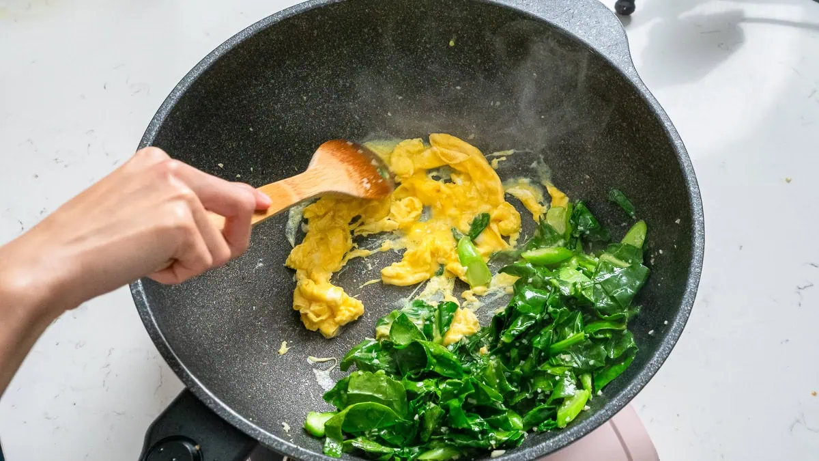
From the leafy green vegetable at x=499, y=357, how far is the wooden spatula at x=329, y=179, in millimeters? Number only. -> 140
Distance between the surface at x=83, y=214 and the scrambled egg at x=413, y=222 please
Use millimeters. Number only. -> 246
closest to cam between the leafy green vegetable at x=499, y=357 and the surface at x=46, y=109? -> leafy green vegetable at x=499, y=357
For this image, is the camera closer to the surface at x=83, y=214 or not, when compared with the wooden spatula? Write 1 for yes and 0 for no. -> 1
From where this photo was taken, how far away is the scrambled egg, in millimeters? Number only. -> 603
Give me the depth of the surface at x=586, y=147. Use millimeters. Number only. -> 570
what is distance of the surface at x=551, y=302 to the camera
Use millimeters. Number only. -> 524
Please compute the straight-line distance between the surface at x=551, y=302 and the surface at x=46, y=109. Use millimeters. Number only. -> 351
